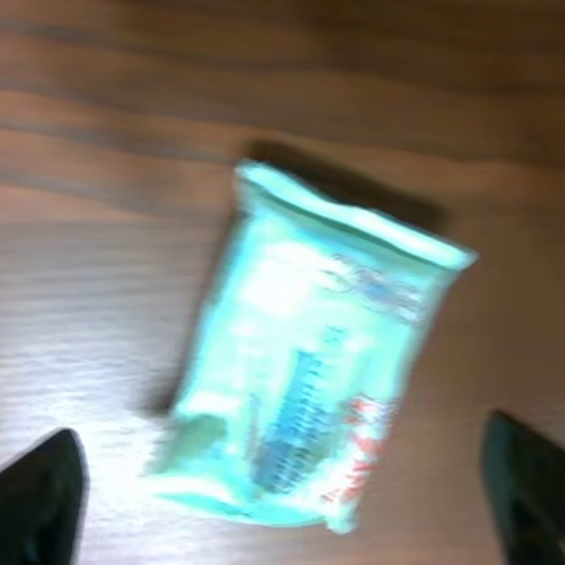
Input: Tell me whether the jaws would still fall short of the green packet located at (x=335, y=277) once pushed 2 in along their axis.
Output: Yes
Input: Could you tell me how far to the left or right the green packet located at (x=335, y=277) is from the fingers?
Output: Right 0.021 m
